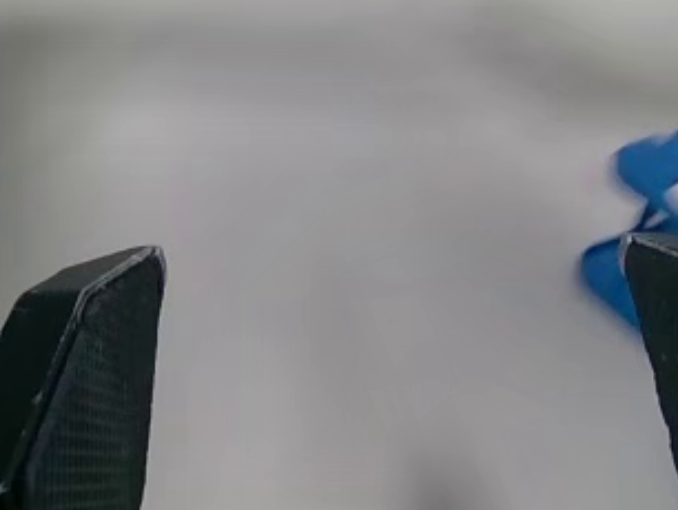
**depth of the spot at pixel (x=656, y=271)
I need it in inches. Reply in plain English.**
The spot at pixel (x=656, y=271) lies at roughly 4 inches from the camera.

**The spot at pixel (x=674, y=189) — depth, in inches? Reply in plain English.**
The spot at pixel (x=674, y=189) lies at roughly 10 inches from the camera.

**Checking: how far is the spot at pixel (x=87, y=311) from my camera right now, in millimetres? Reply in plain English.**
Relative to the camera, the spot at pixel (x=87, y=311) sits at a depth of 76 millimetres.

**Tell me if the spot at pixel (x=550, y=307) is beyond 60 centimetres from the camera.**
No.

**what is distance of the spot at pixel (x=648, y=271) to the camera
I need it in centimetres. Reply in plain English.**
The camera is separated from the spot at pixel (x=648, y=271) by 10 centimetres.

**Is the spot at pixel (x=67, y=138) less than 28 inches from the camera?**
Yes.

